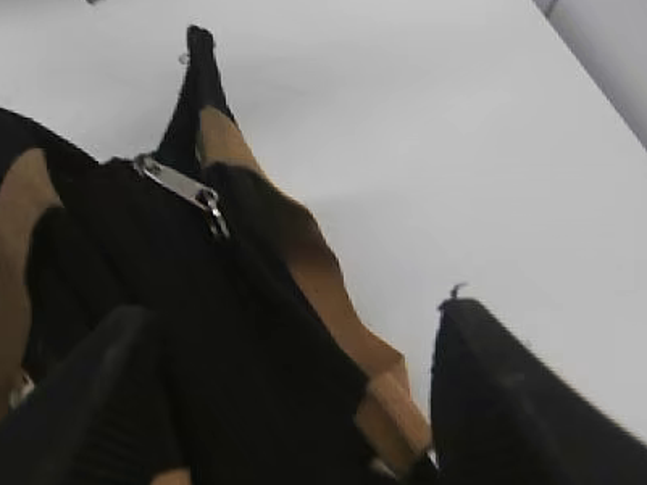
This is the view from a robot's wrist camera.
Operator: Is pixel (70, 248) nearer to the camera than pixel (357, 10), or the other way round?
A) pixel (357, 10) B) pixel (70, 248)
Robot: B) pixel (70, 248)
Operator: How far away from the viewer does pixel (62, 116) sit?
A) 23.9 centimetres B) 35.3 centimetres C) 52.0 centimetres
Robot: C) 52.0 centimetres
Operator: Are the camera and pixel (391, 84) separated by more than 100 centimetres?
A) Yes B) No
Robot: B) No
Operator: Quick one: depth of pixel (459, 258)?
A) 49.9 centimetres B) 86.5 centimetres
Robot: A) 49.9 centimetres
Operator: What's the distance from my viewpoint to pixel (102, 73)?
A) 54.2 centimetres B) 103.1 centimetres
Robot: A) 54.2 centimetres
